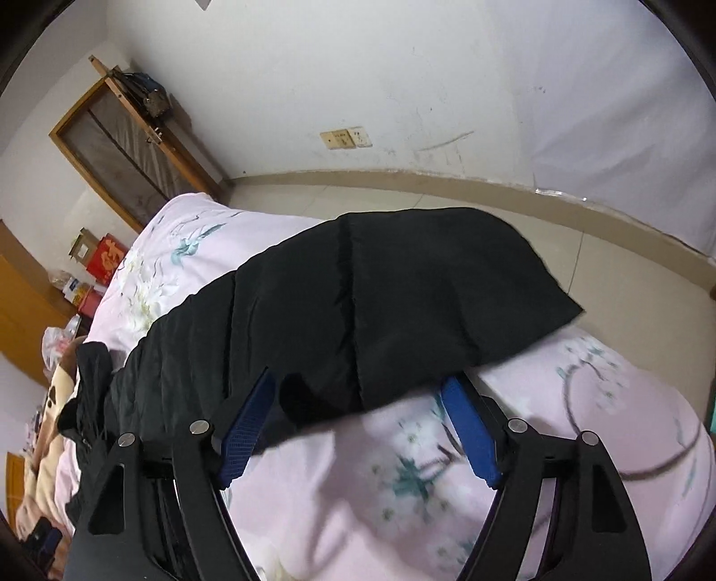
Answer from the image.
Camera-to-surface at (502, 98) range? (in centimetres) Roughly is fine.
Approximately 48 cm.
Checking: how far is the sheet at (403, 492) from my camera right now? (in centimetres) Roughly is fine.
The camera is 9 cm from the sheet at (403, 492).
Estimate the camera's range to the surface at (501, 325). (in centimetres) Roughly is fine.
About 11 cm.
